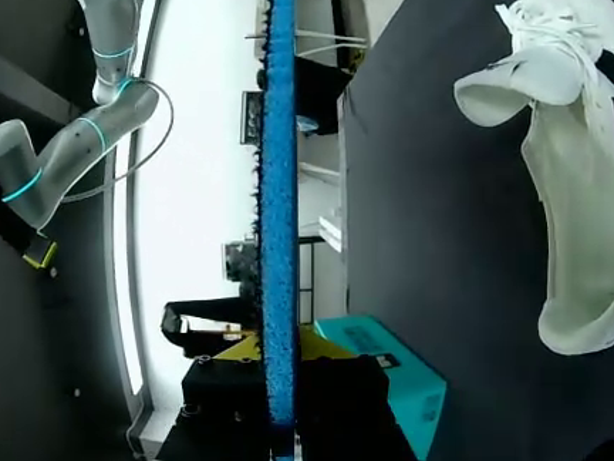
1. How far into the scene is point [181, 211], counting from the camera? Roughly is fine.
300 centimetres
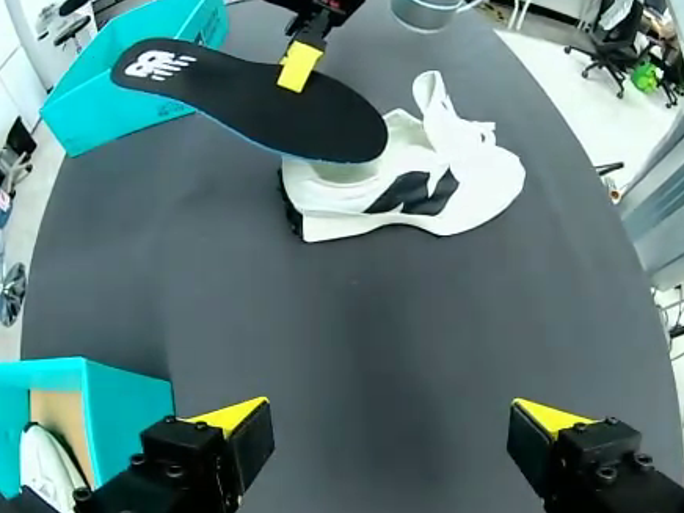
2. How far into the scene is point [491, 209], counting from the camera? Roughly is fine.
36 centimetres
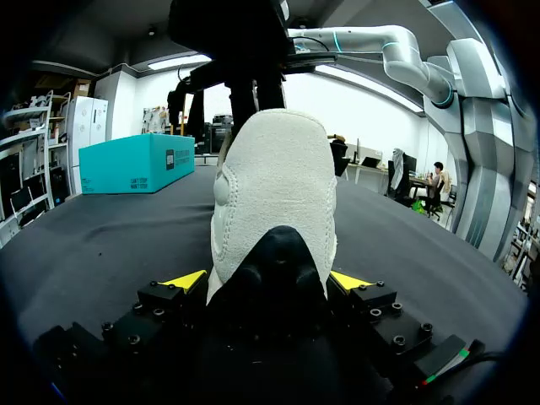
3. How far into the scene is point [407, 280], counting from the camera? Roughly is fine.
13 centimetres
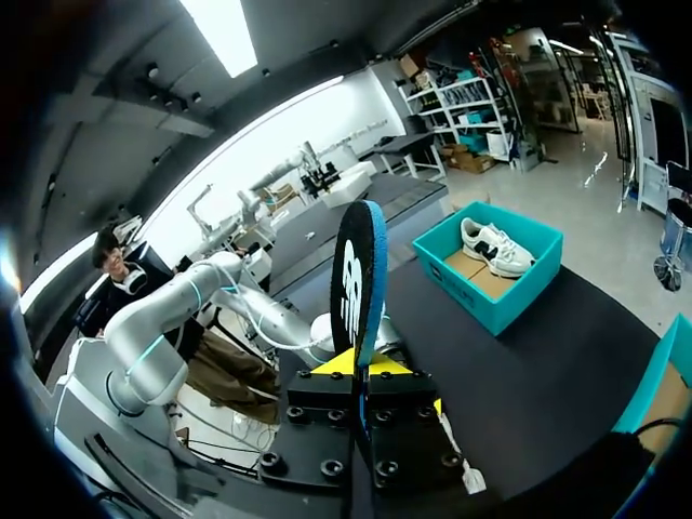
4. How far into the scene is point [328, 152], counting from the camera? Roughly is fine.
355 centimetres
